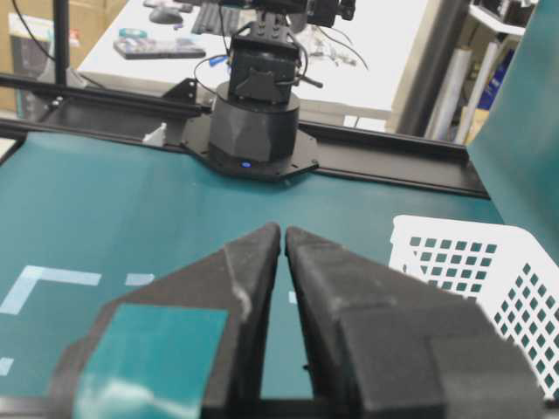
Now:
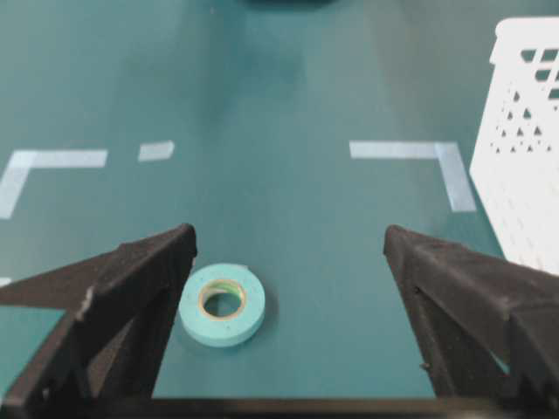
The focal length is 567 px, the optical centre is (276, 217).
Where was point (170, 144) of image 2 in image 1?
[151, 275]
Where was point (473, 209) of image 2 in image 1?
hidden
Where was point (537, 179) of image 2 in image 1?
hidden
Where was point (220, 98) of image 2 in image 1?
[193, 247]
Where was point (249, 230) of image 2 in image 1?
hidden
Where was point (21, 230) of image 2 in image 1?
[26, 324]
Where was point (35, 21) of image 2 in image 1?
[52, 172]
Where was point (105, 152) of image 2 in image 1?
[99, 274]
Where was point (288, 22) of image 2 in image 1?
[251, 200]
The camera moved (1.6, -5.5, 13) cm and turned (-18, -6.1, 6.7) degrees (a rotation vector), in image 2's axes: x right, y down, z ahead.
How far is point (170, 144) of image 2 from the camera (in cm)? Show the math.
In image 1: (151, 275)
Lens distortion: small
With the camera's turn undone = (151, 275) rotated by (18, 6.1, -6.7) degrees = (209, 106)
Disparity in x = 209 - 170 = 39 px
Pixels from centre = 209 - 276 = -67 px
Depth = (focal length × move right - pixels from centre × move ahead) / disparity = (567 × 1.6 - (-67) × 13) / 39 = (907.2 - (-871)) / 39 = 1778.2 / 39 = 45.6 cm
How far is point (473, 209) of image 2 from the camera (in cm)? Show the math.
In image 1: hidden, so can't triangulate
Depth by eye ≈ 41.3 cm
